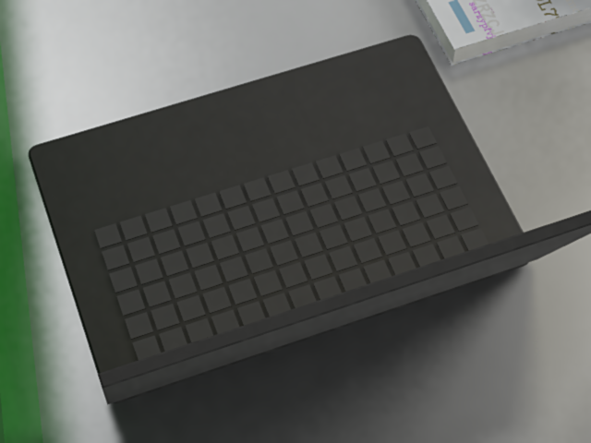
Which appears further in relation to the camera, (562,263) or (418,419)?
(562,263)

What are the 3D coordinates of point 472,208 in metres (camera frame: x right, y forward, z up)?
(0.130, 0.920, 0.010)

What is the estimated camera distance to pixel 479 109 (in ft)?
3.213

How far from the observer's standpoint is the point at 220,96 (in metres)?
0.969

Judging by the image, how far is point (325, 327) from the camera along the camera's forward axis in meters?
0.820

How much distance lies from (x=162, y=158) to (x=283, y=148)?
0.298 ft

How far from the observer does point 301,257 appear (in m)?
0.898

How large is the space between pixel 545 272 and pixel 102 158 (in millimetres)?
337

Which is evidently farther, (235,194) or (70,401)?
(235,194)

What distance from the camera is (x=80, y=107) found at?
0.977 m

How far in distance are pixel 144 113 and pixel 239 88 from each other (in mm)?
76

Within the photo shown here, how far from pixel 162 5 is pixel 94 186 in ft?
0.615

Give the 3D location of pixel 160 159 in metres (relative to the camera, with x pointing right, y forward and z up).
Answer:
(-0.101, 0.939, 0.047)

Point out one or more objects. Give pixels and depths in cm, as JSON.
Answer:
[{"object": "laptop", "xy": [275, 215], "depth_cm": 91.4}]

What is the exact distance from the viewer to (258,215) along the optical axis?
91.4 centimetres

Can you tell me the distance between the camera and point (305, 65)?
3.228ft

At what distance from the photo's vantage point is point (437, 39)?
1012 millimetres
